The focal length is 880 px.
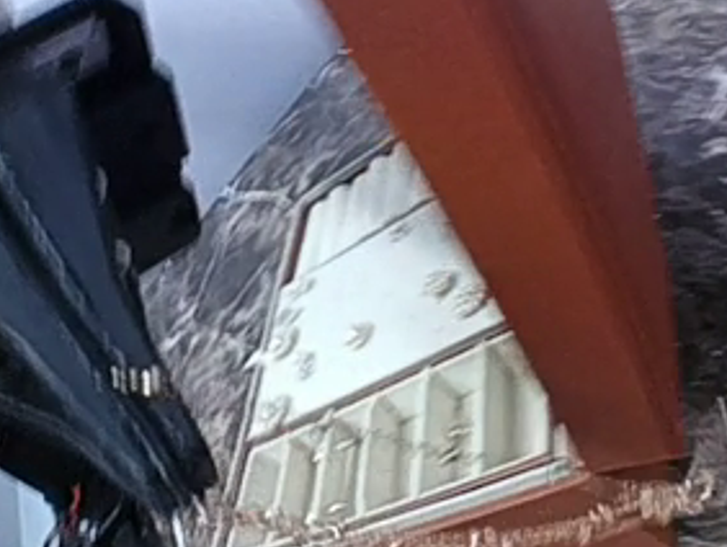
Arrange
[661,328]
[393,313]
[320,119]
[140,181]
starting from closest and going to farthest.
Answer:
1. [140,181]
2. [661,328]
3. [393,313]
4. [320,119]

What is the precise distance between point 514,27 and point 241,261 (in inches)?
20.79

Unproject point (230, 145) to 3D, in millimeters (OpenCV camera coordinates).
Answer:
(-126, -121, 827)

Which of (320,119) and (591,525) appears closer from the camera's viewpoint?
(591,525)

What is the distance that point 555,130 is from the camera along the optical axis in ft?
0.512

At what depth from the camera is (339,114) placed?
27.16 inches

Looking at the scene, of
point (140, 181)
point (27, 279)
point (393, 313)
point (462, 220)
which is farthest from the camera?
point (393, 313)

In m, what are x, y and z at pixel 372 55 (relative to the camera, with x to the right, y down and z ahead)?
(0.002, -0.037, 0.147)

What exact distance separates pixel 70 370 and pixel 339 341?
229 millimetres

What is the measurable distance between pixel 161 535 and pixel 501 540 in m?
0.291

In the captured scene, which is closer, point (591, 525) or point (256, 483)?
point (591, 525)

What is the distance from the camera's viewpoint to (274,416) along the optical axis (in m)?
0.362

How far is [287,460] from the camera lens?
1.127 feet

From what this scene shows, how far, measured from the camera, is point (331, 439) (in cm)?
33.1

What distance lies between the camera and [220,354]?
589 millimetres

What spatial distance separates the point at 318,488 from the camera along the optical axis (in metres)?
0.319

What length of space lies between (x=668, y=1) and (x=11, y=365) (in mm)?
407

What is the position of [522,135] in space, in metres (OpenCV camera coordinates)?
(0.028, -0.025, 0.155)

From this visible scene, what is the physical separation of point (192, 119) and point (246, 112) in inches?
2.07

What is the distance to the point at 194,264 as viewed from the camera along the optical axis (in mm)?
726

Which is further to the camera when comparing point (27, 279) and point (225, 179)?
point (225, 179)

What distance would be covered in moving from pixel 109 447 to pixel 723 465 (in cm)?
21.1

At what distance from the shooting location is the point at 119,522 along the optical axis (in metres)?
0.541
